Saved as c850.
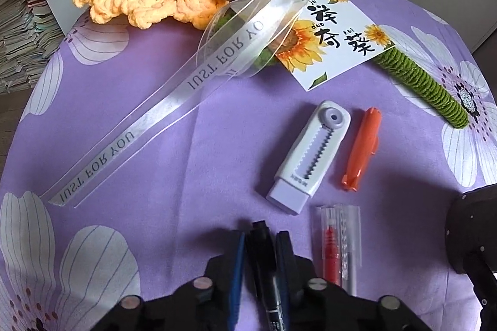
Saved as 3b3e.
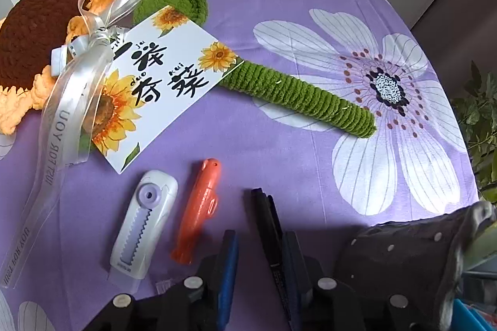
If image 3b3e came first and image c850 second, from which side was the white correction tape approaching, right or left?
left
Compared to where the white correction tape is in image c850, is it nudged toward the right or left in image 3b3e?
left
